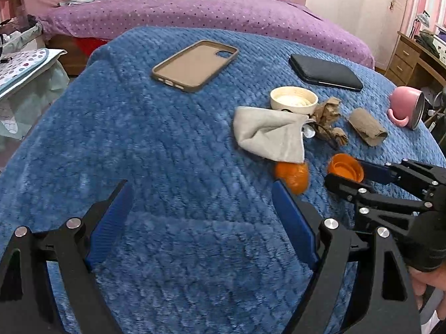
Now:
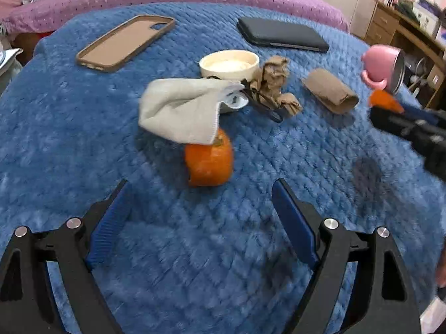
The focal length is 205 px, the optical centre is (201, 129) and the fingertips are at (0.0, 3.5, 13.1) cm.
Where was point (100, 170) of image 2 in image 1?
[204, 180]
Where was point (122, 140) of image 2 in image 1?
[221, 155]
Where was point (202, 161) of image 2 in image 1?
[292, 175]
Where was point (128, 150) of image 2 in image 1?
[227, 164]
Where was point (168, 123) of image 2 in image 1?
[265, 145]
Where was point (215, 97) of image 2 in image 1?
[297, 128]
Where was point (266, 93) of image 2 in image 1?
[324, 126]
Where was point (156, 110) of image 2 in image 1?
[252, 133]
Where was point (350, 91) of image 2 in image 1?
[382, 128]
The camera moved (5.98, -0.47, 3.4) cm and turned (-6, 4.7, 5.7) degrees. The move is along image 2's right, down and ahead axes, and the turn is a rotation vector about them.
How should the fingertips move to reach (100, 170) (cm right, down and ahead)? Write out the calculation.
In image 1: (204, 180)
Lens distortion: too large to triangulate
Depth: about 12.5 cm
Right of the camera: about -6.8 cm
Down from the camera: about 2.8 cm
Offset = (right, down, depth) - fingertips = (-6.8, 2.8, 12.5) - (0.0, 3.5, 13.1) = (-6.8, -0.7, -0.6) cm
Between the fingers? no
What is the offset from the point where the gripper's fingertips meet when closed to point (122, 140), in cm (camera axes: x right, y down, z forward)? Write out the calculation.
In image 1: (221, 155)
Lens distortion: small
Without the rotation = (221, 155) rotated by (6, -4.7, -5.7) degrees = (205, 132)
Parallax in x = 205 - 122 = 83 px
Pixels from centre = 205 - 201 = 4 px
Depth = (focal length * move right - pixels from centre * move ahead) / parallax = (205 * 5.98 - 4 * 3.4) / 83 = (1225.9 - 13.6) / 83 = 1212.3 / 83 = 14.6 cm
Right of the camera: about -6.0 cm
Down from the camera: about 0.8 cm
Offset = (right, down, depth) - fingertips = (-6.0, 0.8, 14.6) - (0.0, 3.5, 13.1) = (-6.0, -2.7, 1.5) cm
Between the fingers? no
